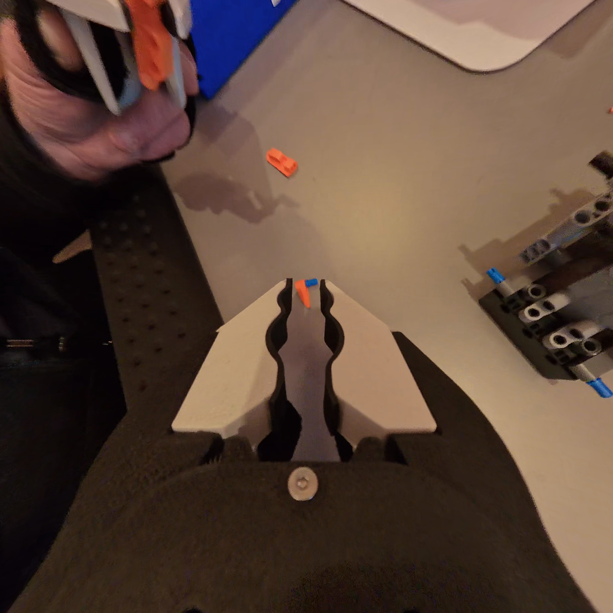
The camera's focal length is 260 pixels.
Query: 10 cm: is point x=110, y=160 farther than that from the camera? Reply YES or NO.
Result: YES.
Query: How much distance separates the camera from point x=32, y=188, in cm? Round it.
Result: Depth: 22 cm.
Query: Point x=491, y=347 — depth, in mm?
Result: 161 mm or so.
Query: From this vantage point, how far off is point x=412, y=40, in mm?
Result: 230 mm, roughly.
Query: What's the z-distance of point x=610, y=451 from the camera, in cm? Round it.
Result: Roughly 13 cm from the viewpoint.
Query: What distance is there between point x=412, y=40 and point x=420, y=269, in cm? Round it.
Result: ~22 cm
